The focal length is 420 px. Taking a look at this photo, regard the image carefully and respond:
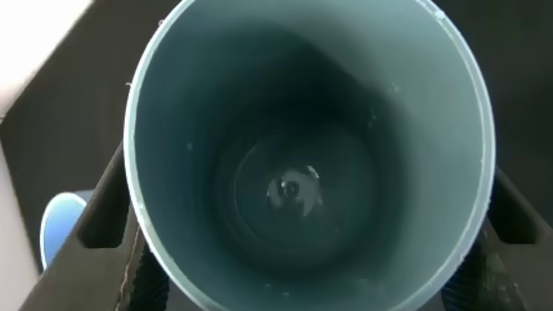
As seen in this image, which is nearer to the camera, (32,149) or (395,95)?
(395,95)

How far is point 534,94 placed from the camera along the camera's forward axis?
0.199 metres

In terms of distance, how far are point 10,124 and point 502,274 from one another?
59.2cm

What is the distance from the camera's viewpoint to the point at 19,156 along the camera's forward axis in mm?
509

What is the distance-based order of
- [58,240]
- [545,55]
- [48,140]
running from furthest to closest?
1. [48,140]
2. [58,240]
3. [545,55]

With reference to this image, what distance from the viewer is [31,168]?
493 mm

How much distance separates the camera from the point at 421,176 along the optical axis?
0.099 m

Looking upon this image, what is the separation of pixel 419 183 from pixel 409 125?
0.014 metres

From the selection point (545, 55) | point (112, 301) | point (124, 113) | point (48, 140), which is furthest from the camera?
point (48, 140)

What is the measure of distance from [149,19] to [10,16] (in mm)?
158

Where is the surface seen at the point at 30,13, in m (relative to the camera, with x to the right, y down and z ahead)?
(-0.245, -0.141, 0.392)

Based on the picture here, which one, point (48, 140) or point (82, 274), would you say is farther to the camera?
point (48, 140)

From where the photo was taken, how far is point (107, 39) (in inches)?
15.31

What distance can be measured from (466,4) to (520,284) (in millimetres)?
178

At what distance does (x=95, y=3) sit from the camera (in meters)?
0.397

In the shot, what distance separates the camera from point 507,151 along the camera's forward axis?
207mm

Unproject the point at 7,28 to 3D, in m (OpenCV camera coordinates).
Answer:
(-0.275, -0.129, 0.402)

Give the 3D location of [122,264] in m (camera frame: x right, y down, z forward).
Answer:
(-0.029, 0.020, 0.078)

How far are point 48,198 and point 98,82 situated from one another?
169mm

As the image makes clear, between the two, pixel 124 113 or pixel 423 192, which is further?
pixel 124 113

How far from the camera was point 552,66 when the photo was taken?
19.4cm

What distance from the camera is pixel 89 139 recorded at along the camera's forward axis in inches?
16.33

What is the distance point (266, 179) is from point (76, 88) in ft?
1.170
